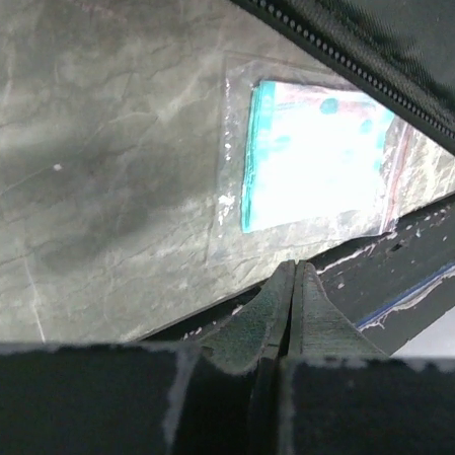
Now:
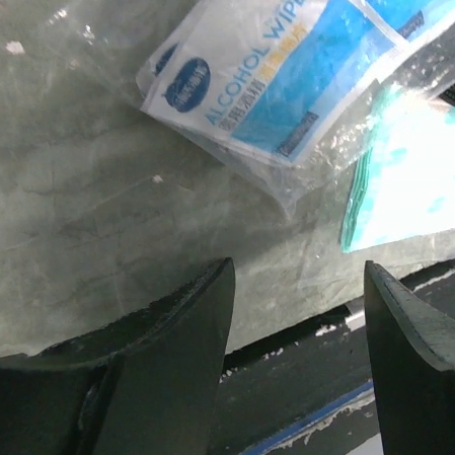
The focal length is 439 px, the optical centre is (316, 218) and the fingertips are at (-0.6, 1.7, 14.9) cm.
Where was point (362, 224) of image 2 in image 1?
[258, 206]
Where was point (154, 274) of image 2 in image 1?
[63, 256]
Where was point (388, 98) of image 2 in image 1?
[264, 94]
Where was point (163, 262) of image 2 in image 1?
[71, 245]
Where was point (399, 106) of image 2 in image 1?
[276, 100]
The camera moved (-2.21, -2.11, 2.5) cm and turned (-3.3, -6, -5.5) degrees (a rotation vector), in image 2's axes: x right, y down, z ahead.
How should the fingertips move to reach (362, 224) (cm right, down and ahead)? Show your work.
Match in image 1: (258, 206)
Lens distortion: small
Corrected for the turn = (258, 206) rotated by (3.3, 6, 5.5) degrees = (307, 178)
Disparity in x = 307 − 362 = -55 px
Pixels from centre = 307 − 316 = -9 px
Depth = (focal length × move right − pixels from centre × move ahead) ÷ disparity = (439 × (-2.21) − (-9) × 2.5) ÷ (-55) = (-970.19 − (-22.5)) ÷ (-55) = -947.69 ÷ (-55) = 17.2 cm
Right of the camera = (x − centre x) × depth ÷ focal length = (362 − 316) × 17.2 ÷ 439 = 1.8 cm
Down from the camera = (y − centre y) × depth ÷ focal length = (224 − 218) × 17.2 ÷ 439 = 0.2 cm
From the fingertips = (right, down, depth) − fingertips = (1.8, 0.2, 17.2) − (-0.6, 1.7, 14.9) = (2.4, -1.5, 2.3) cm
Between the fingers? no
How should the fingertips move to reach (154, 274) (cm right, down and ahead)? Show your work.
Match in image 1: (63, 256)
Lens distortion: small
Corrected for the turn = (63, 256) rotated by (3.3, 6, 5.5) degrees = (120, 208)
Disparity in y = 208 − 274 = -66 px
Pixels from centre = 208 − 218 = -10 px
Depth = (focal length × move down − pixels from centre × move ahead) ÷ disparity = (439 × (-2.11) − (-10) × 2.5) ÷ (-66) = (-926.29 − (-25)) ÷ (-66) = -901.29 ÷ (-66) = 13.7 cm
Right of the camera = (x − centre x) × depth ÷ focal length = (154 − 316) × 13.7 ÷ 439 = -5.1 cm
Down from the camera = (y − centre y) × depth ÷ focal length = (274 − 218) × 13.7 ÷ 439 = 1.7 cm
From the fingertips = (right, down, depth) − fingertips = (-5.1, 1.7, 13.7) − (-0.6, 1.7, 14.9) = (-4.5, 0.0, -1.2) cm
Between the fingers? maybe
